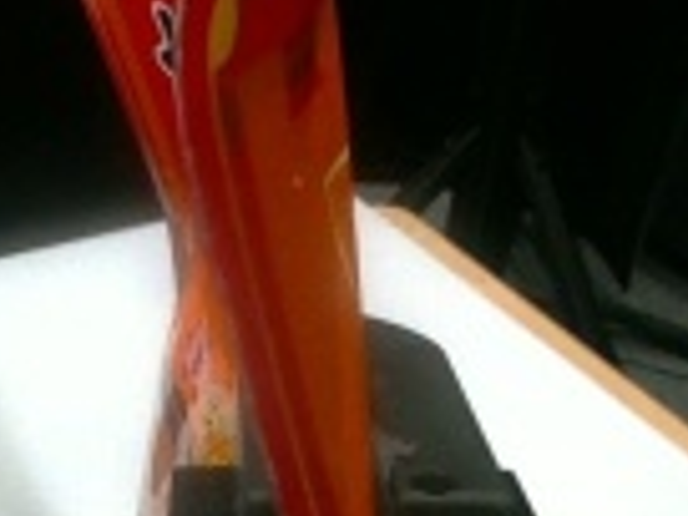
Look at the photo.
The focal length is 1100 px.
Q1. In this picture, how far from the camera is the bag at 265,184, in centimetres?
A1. ~7 centimetres

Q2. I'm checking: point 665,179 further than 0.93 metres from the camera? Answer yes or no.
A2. yes

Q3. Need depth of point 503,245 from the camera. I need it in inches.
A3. ~72 inches

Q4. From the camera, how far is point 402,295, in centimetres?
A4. ~68 centimetres

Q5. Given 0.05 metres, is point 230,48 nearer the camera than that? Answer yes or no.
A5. no

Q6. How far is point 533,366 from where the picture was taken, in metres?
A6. ~0.63 metres

